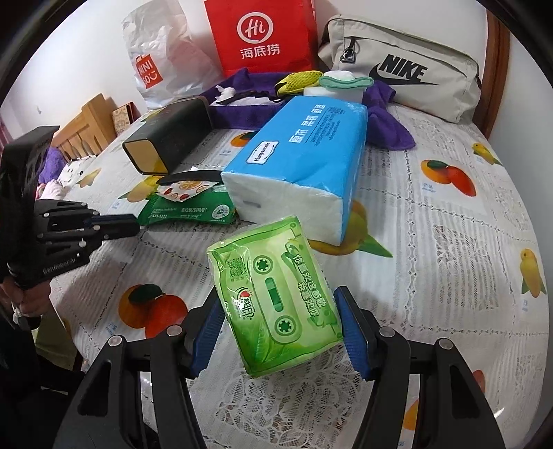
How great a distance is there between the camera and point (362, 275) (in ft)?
0.471

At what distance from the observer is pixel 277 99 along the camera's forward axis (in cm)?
29.1

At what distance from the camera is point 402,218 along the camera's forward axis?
0.548 feet

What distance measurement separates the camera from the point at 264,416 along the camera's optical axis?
95 mm

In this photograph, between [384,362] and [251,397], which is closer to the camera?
[384,362]

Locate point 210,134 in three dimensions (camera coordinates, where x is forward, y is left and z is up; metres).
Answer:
(0.290, 0.109, 0.155)

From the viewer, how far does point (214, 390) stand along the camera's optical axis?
4.20 inches

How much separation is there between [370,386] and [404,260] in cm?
9.6

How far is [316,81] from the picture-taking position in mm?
223

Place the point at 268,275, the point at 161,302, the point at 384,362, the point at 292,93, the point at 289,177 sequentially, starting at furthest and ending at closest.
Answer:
the point at 292,93, the point at 161,302, the point at 289,177, the point at 268,275, the point at 384,362

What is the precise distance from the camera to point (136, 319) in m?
0.140

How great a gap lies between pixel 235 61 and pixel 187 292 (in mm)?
519

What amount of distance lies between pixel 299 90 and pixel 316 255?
21.9 cm

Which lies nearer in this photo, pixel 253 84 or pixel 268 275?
pixel 268 275

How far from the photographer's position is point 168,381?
4.7 centimetres

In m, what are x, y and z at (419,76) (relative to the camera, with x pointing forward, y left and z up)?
(0.248, -0.258, 0.296)

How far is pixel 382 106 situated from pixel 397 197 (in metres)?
0.179
